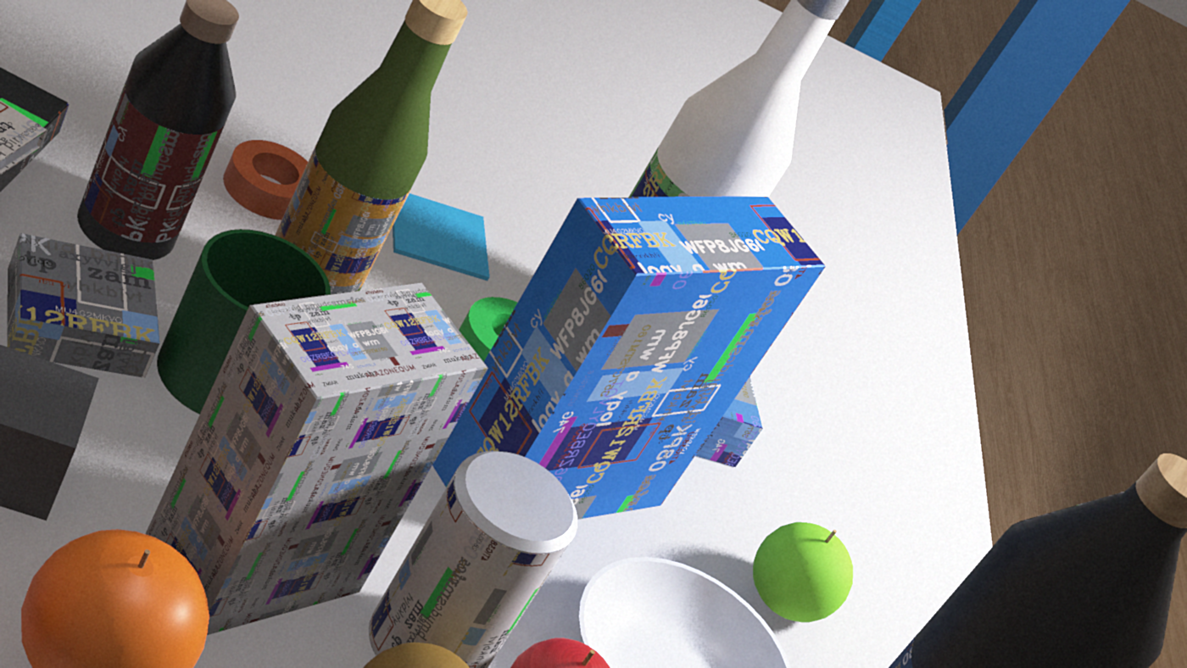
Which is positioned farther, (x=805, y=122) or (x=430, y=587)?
(x=805, y=122)

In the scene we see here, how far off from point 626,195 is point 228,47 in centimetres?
31.8

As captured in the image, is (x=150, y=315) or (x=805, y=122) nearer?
(x=150, y=315)

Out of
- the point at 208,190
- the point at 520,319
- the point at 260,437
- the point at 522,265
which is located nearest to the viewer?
the point at 260,437

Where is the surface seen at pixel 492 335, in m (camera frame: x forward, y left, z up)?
(1.149, 0.064, -0.001)

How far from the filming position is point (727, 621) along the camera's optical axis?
1.049 meters

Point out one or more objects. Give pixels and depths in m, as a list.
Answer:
- box (82, 306): 0.983 m

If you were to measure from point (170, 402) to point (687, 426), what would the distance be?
29.8cm

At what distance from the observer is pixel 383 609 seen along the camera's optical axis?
0.924 m

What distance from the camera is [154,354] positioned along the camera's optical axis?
0.995 m

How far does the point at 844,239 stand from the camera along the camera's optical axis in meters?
1.499

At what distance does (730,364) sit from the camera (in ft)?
3.417

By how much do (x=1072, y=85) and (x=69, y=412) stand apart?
4.171 meters

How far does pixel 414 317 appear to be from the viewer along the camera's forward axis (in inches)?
34.16

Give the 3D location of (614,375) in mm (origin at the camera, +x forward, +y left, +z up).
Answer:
(981, -11, -22)

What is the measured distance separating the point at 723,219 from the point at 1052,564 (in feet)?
0.940

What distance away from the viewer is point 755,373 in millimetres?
1290

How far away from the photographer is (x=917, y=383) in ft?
4.531
